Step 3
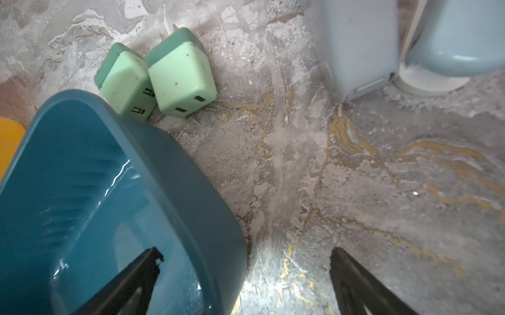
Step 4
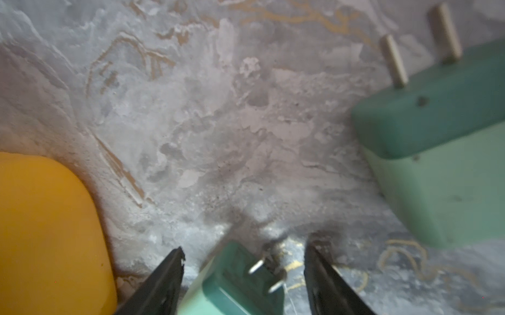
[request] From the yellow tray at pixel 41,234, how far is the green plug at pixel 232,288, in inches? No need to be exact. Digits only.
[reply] 4
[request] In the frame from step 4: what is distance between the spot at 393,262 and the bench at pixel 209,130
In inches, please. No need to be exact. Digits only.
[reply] 4
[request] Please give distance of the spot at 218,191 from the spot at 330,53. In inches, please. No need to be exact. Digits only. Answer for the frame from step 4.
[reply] 3
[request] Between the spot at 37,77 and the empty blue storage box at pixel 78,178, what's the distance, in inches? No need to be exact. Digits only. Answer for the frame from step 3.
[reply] 8
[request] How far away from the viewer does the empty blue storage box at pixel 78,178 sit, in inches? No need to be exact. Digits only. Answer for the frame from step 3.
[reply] 6
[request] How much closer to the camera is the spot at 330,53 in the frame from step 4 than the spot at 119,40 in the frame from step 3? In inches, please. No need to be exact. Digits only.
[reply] 4
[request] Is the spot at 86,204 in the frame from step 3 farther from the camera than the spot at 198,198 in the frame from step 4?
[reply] Yes
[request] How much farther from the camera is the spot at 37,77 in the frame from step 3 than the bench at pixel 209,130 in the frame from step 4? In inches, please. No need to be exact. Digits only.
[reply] 5
